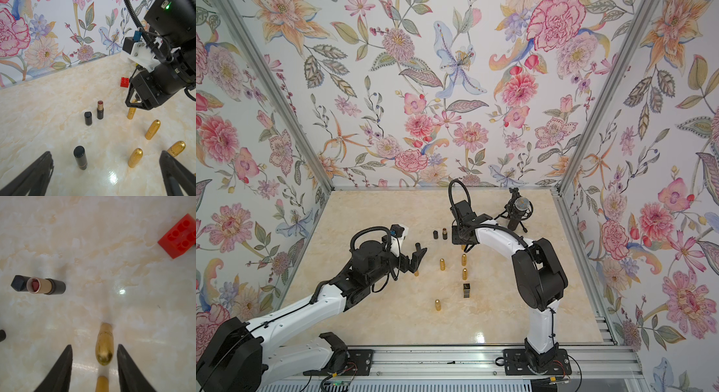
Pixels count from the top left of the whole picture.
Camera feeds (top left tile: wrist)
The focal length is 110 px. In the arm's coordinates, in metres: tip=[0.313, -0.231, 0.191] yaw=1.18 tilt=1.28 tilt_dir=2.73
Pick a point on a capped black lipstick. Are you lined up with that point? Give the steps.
Capped black lipstick: pixel (80, 157)
Where the gripper would land if it went straight down: (101, 192)
Offset right in the image ≈ -0.040 m
Offset up in the image ≈ 0.036 m
Image right, in the arm's axes = (cos(yaw), sin(yaw)) = (cos(1.18), sin(1.18)) = (0.381, 0.925)
Image up, in the arm's axes = (-sin(yaw), cos(yaw)) = (-0.925, 0.381)
Move = offset right × image right + offset up × image up = -0.040 × (0.381, 0.925) + 0.036 × (-0.925, 0.381) = (-0.049, -0.023) m
New position = tip + move = (0.313, -0.231) + (-0.049, -0.023) = (0.264, -0.254) m
Length of the move = √((-0.049)² + (-0.023)²) = 0.054 m
Lined up (within 0.02 m)? 0.054 ≥ 0.02, so no
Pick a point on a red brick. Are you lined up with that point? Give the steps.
Red brick: pixel (124, 82)
Where the gripper would land if it went straight down: (101, 192)
Offset right in the image ≈ 0.085 m
Offset up in the image ≈ 0.319 m
Image right, in the arm's axes = (cos(yaw), sin(yaw)) = (cos(1.18), sin(1.18)) = (0.381, 0.925)
Image up, in the arm's axes = (-sin(yaw), cos(yaw)) = (-0.925, 0.381)
Move = offset right × image right + offset up × image up = 0.085 × (0.381, 0.925) + 0.319 × (-0.925, 0.381) = (-0.263, 0.200) m
New position = tip + move = (0.313, -0.231) + (-0.263, 0.200) = (0.050, -0.031) m
Length of the move = √((-0.263)² + 0.200²) = 0.330 m
Lined up (within 0.02 m)? 0.330 ≥ 0.02, so no
